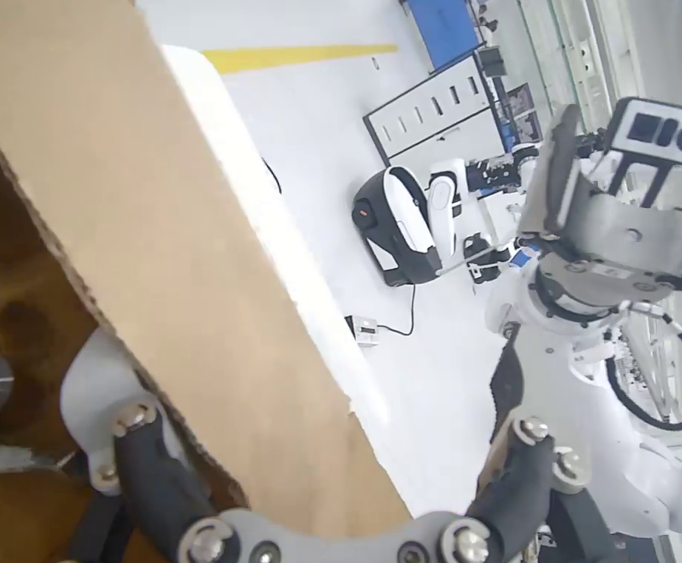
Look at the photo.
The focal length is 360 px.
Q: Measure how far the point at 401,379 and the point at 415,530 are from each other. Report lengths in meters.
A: 2.06
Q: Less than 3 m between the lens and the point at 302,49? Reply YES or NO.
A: YES
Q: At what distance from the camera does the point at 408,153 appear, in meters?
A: 2.67
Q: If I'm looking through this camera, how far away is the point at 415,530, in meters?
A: 0.06
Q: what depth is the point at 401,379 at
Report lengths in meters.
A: 2.02
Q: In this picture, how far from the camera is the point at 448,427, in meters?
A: 2.35
